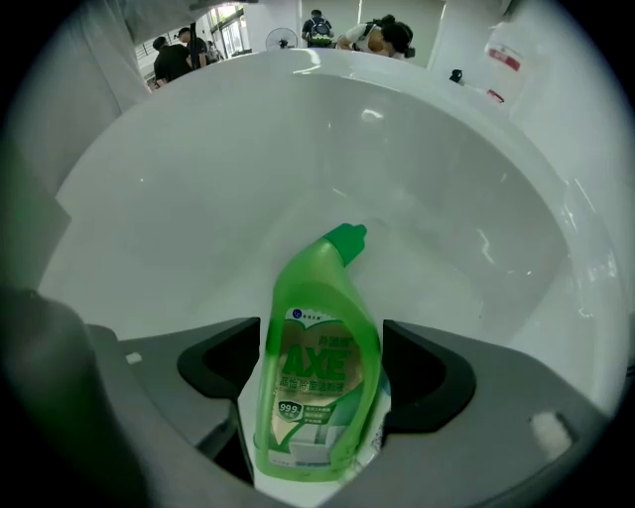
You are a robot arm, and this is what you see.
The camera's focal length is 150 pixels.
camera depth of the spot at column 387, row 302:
13 cm
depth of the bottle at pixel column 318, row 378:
7 cm
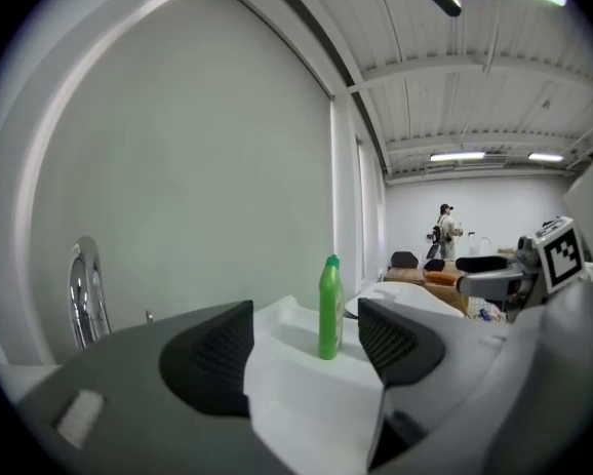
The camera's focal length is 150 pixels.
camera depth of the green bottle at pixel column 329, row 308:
29 cm
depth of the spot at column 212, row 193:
45 cm
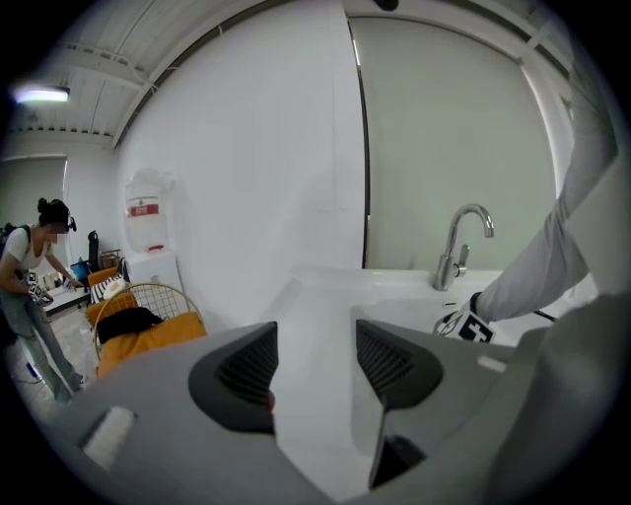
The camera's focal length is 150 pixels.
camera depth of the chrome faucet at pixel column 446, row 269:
35 cm
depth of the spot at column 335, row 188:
44 cm
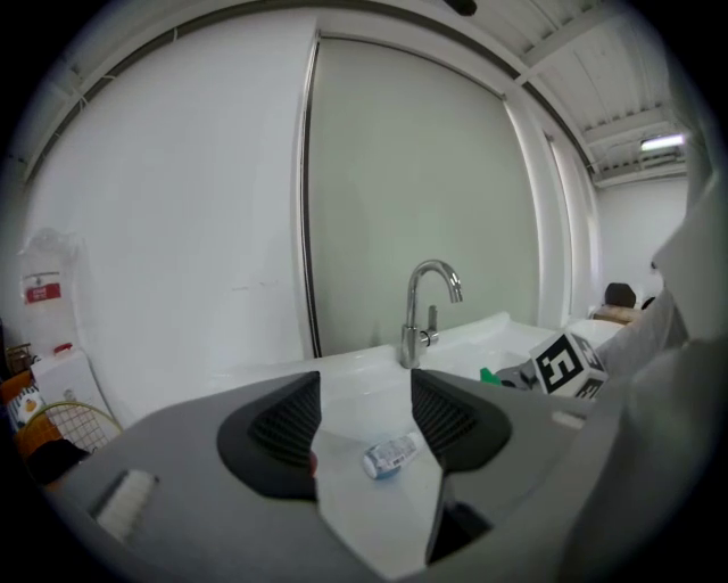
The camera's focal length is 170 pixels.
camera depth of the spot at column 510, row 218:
76 cm
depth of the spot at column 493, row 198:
71 cm
